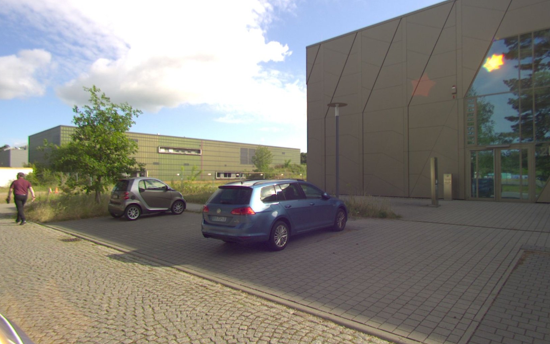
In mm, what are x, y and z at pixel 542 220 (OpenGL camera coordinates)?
(7882, -1392, -9713)

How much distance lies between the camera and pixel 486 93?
15.7 m

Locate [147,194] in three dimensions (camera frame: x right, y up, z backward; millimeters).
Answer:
(-4816, -811, -12783)

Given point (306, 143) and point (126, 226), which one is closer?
point (126, 226)

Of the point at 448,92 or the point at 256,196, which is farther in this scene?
the point at 448,92

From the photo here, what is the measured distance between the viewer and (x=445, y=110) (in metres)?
16.8

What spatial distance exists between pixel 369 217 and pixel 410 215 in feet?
5.20

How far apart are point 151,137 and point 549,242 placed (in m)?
72.4

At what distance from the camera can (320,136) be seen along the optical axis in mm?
21942

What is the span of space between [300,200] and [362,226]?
286cm

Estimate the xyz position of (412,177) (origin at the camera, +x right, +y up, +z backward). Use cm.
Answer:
(741, -31, -1792)

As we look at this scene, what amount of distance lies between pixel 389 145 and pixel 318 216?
12.2m

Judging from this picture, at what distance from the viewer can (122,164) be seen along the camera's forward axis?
1587cm

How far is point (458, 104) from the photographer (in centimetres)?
1636

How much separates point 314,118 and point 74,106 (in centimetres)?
1376

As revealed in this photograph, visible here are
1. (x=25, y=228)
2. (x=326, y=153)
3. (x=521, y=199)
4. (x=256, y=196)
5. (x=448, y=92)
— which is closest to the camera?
(x=256, y=196)

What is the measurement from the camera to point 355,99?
20.4 metres

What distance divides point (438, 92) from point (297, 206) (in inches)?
520

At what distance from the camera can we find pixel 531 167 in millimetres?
14438

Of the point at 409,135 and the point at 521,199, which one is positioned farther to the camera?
the point at 409,135

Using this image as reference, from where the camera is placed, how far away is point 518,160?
1482 centimetres

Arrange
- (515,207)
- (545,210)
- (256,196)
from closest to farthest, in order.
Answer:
(256,196)
(545,210)
(515,207)

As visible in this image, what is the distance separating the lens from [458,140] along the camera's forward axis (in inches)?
645
